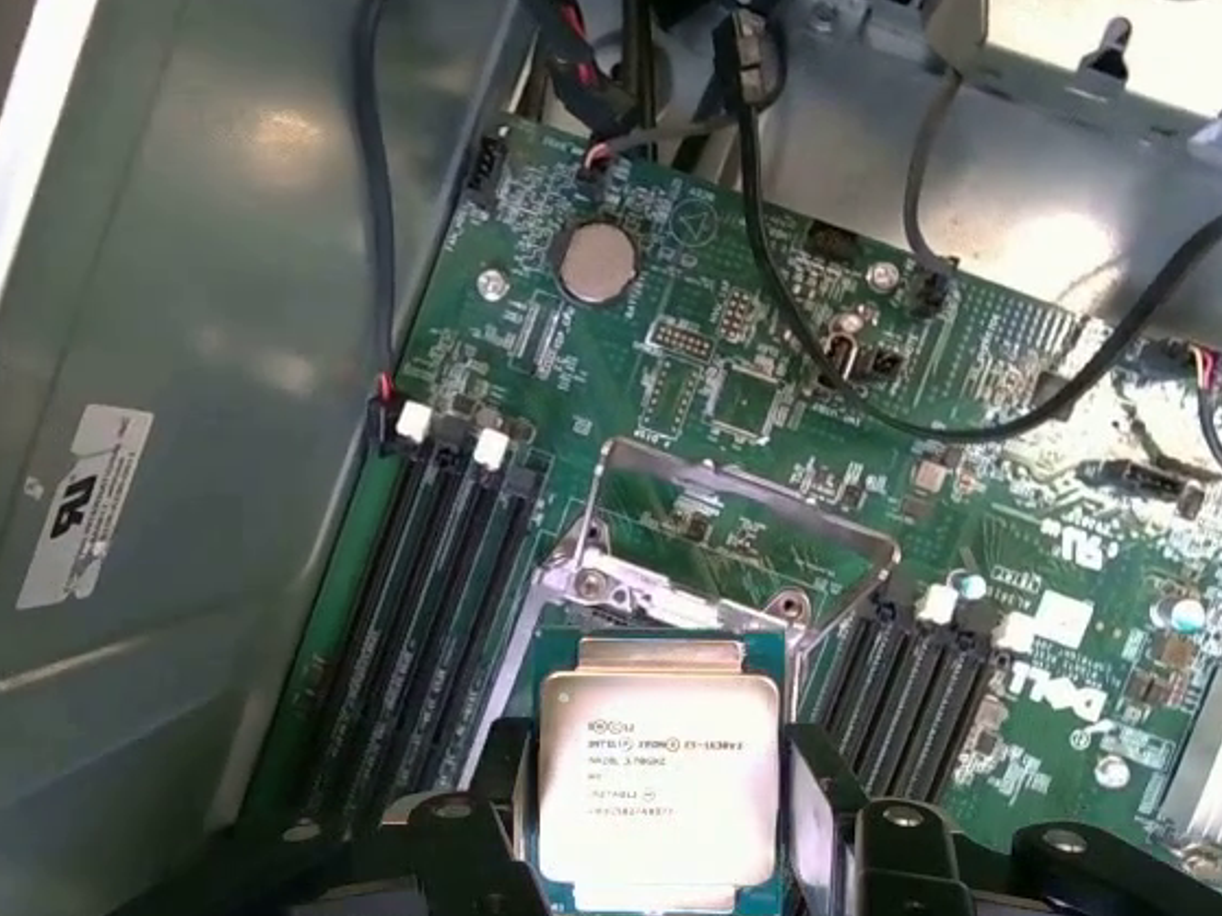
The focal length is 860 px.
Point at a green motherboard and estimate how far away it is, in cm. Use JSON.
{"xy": [1100, 521], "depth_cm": 21.9}
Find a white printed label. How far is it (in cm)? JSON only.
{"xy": [84, 506], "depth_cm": 12.2}
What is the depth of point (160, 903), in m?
0.086
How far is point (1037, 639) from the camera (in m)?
0.221
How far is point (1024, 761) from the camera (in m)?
0.222
